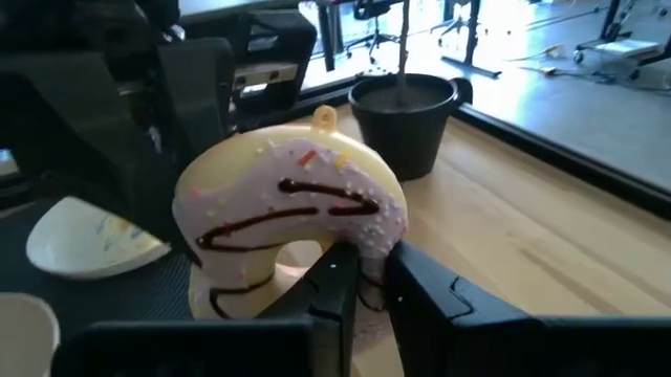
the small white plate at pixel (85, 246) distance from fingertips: 39.2cm
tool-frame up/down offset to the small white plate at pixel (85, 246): down: 13.2cm
